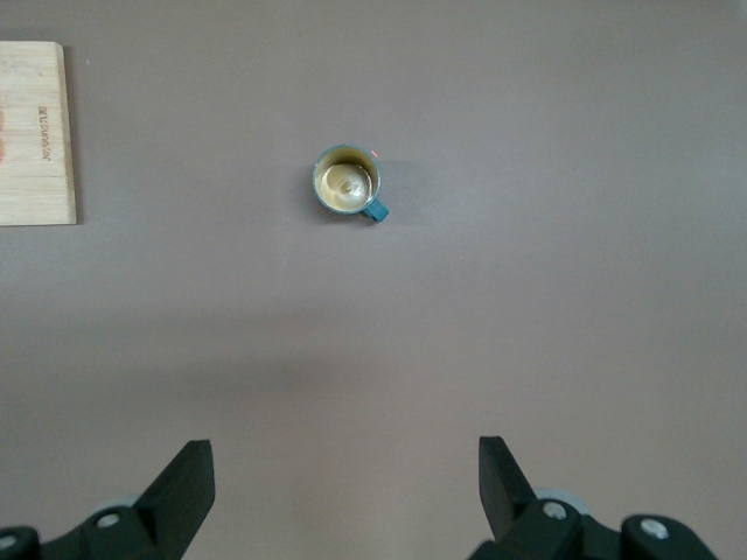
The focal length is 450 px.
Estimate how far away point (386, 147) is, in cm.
63.8
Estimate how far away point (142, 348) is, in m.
0.65
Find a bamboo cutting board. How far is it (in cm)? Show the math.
Pixel: (37, 193)
Edges: (37, 42), (37, 224)
Span in pixels = 224 - 42 = 182 px
True span ~ 24.0 cm
Distance = focal length * true span / span in pixels = 450 * 24.0 / 182 = 59.3 cm
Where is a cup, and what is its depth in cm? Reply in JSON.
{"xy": [346, 175], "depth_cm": 63.6}
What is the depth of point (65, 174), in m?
0.61
